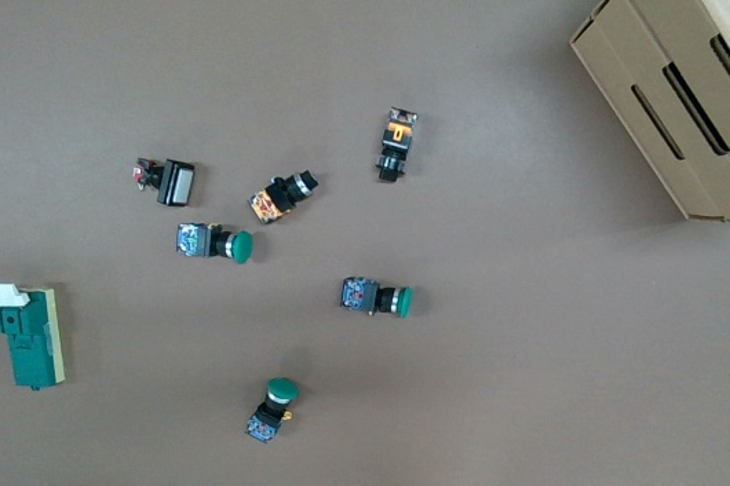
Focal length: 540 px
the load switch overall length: 13.0 cm
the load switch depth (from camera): 63.1 cm
